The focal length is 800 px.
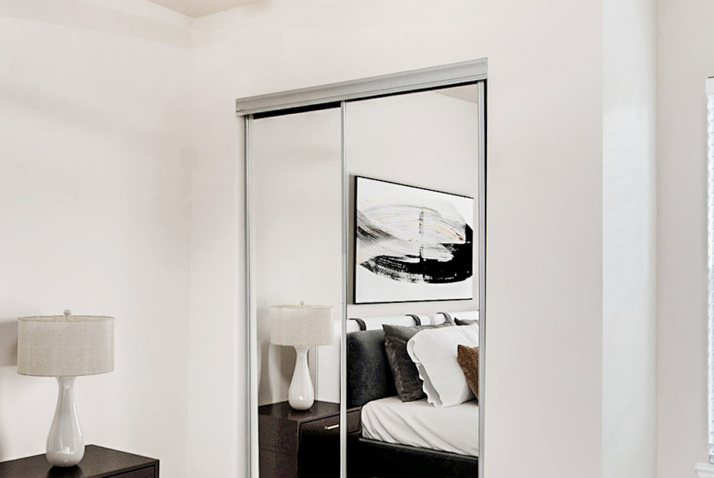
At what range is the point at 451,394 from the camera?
3.14 meters

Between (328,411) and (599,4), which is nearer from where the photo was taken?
(599,4)

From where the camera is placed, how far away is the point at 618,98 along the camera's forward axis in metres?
2.95

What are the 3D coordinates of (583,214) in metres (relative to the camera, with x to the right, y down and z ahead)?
(0.78, -0.08, 2.80)

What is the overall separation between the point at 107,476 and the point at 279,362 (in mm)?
952

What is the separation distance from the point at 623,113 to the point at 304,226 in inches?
53.9

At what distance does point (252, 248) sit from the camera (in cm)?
371

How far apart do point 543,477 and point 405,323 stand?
0.81 metres

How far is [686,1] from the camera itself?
3402mm

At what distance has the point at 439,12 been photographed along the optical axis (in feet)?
10.4

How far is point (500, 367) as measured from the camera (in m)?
2.98

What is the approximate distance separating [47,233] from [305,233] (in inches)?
42.4

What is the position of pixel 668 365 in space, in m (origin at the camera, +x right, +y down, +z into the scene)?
(1.31, 0.54, 3.37)

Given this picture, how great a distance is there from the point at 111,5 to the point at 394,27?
1278 millimetres

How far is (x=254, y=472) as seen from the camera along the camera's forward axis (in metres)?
3.66

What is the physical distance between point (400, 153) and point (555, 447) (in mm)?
1302

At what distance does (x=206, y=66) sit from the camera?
12.8ft

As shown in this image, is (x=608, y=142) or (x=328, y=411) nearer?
(x=608, y=142)

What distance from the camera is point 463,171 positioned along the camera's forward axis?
3.09m

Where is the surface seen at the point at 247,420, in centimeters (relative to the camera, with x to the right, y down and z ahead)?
(-52, 86, 368)

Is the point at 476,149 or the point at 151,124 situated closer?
the point at 476,149
